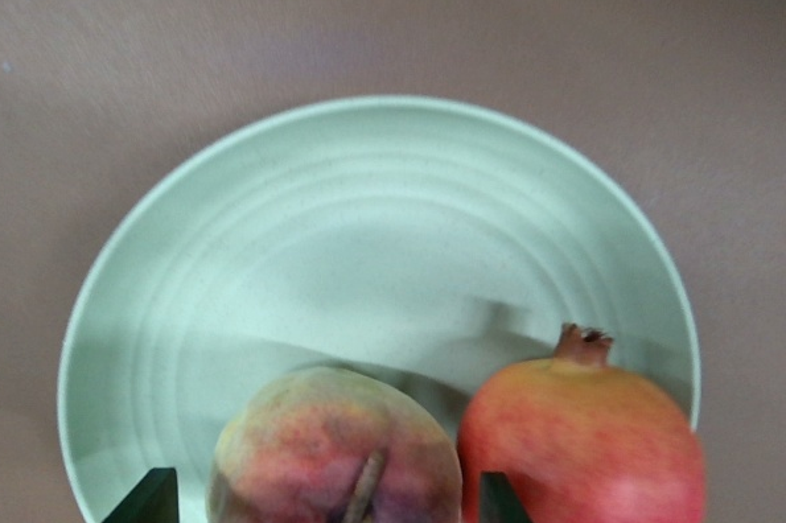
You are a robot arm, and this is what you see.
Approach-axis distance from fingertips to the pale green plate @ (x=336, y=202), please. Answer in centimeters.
2.8 centimeters.
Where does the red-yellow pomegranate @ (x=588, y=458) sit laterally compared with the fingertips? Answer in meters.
0.074 meters right.
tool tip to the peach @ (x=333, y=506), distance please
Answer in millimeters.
24 millimeters.
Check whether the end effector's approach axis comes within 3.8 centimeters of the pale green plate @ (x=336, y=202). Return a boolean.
False
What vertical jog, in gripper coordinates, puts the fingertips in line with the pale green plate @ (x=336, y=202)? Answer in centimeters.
9.0 centimeters up.
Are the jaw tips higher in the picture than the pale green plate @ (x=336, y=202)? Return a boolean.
False.
